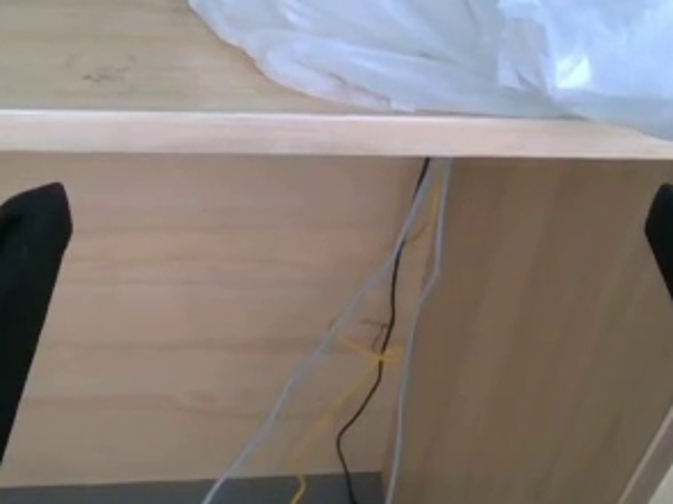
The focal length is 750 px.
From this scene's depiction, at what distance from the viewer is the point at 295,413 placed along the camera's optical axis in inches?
41.55

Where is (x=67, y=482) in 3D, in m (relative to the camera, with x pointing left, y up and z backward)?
(0.403, -0.342, -1.092)

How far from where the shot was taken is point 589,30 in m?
0.225

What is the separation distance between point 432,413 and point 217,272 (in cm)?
30.4

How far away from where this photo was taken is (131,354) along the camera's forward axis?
0.943 metres

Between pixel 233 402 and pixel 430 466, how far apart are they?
0.284 metres

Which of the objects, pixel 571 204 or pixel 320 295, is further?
pixel 320 295

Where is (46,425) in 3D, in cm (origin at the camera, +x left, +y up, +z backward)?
(40.3, -24.0, -101.3)

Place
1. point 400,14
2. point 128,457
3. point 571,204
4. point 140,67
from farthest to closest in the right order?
point 128,457
point 571,204
point 140,67
point 400,14

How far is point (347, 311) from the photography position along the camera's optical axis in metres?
0.936

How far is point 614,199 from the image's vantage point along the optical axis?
50.6cm

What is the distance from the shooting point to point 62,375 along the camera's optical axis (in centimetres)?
95.4

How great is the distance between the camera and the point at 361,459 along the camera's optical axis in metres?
1.132

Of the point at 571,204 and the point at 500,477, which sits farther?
the point at 500,477

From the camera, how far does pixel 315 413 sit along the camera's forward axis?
106.0cm

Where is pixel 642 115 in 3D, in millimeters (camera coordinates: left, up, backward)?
(-101, 45, -249)

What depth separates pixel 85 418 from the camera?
1.011 meters

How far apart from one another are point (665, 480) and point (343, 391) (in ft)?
1.937

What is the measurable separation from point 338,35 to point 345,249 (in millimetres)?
588

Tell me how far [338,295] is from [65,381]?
1.248 feet

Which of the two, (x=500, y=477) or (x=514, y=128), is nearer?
(x=514, y=128)

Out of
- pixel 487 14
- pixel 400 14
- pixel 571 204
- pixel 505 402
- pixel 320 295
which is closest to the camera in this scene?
pixel 487 14

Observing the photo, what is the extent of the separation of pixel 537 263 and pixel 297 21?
37.9 centimetres
